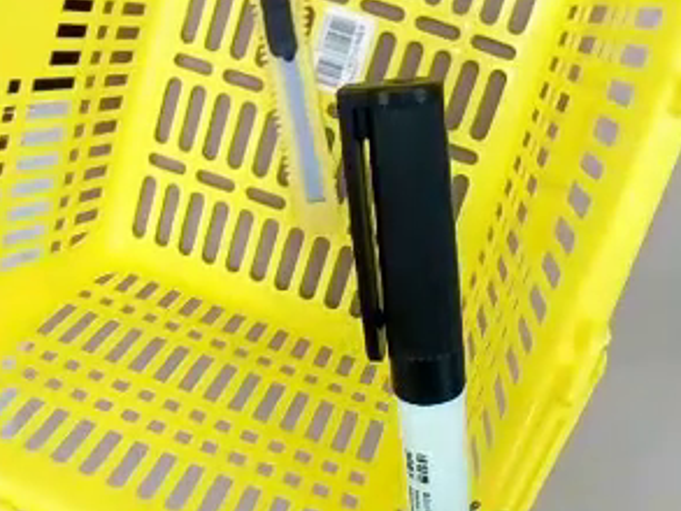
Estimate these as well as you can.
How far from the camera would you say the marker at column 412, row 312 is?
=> The distance between the camera and the marker at column 412, row 312 comes out to 12.0 centimeters.
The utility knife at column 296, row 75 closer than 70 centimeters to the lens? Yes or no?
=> yes
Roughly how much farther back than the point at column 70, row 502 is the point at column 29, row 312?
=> The difference in camera distance, the point at column 29, row 312 minus the point at column 70, row 502, is 8.9 centimeters.
